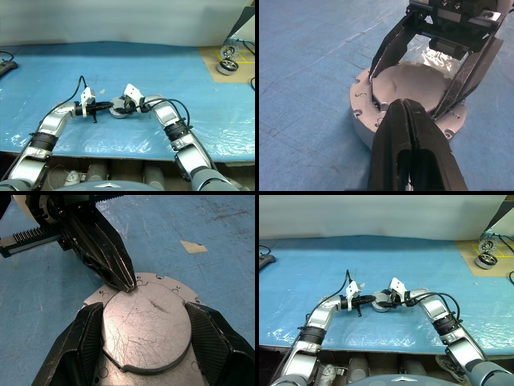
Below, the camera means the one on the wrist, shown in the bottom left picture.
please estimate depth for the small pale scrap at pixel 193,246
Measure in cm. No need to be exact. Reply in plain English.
Measured from the camera, the small pale scrap at pixel 193,246 is 20 centimeters away.
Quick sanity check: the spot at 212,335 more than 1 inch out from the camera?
Yes.
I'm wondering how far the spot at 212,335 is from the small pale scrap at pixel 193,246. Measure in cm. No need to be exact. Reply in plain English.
From the small pale scrap at pixel 193,246 to the spot at 212,335 it is 15 centimeters.
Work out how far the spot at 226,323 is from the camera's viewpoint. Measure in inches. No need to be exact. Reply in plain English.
The spot at 226,323 lies at roughly 3 inches from the camera.
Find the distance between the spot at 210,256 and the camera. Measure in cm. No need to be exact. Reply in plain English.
The spot at 210,256 is at a depth of 18 centimeters.
